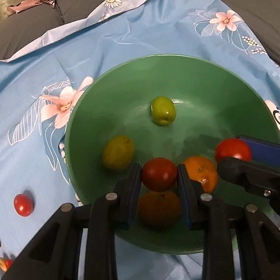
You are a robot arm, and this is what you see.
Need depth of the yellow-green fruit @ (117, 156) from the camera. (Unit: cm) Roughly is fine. 15 centimetres.
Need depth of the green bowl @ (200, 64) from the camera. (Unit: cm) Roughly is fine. 18 centimetres.
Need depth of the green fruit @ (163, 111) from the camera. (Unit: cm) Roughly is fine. 19 centimetres.
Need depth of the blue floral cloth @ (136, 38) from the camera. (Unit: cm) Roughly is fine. 35 centimetres.
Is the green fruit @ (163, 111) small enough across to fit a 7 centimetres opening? Yes.
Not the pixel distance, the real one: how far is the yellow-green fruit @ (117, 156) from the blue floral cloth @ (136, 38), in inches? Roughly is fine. 13 inches.
